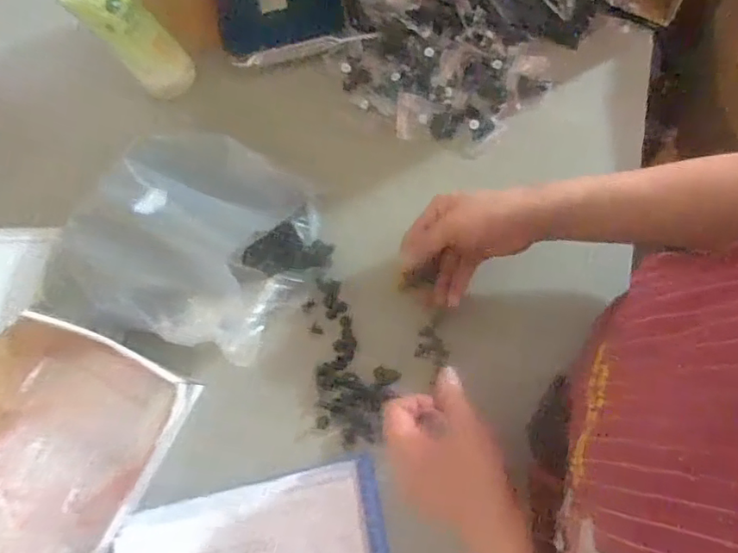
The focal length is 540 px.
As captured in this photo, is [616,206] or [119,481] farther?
[119,481]

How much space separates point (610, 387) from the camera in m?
0.285

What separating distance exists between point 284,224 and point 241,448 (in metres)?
0.218

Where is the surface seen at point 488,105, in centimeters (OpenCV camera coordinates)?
(13.5, -19.1, 57.7)

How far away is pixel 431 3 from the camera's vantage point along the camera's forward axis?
62.0 cm

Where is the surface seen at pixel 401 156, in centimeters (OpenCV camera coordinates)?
(4.1, -13.6, 60.2)

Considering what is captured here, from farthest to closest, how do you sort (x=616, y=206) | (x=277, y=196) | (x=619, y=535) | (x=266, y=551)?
(x=277, y=196) > (x=266, y=551) > (x=616, y=206) > (x=619, y=535)

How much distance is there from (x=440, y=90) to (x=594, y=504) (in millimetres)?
459

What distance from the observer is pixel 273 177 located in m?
0.569

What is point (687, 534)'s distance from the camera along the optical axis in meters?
0.207

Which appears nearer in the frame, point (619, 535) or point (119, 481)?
point (619, 535)

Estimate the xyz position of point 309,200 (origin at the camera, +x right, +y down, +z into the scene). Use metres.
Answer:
(-0.056, -0.080, 0.573)

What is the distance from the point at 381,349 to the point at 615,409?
0.288 m

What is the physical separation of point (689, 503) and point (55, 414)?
53.7 centimetres

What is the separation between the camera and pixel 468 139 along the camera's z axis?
1.903ft

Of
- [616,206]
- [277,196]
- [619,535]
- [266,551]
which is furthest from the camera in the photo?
[277,196]

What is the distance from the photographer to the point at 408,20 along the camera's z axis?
1.983ft

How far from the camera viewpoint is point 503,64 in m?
0.580

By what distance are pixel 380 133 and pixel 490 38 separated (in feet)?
0.540

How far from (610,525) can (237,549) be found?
36.3 centimetres

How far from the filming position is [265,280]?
528 millimetres

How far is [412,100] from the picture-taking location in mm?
585

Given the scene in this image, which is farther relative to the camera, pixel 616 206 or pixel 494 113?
pixel 494 113
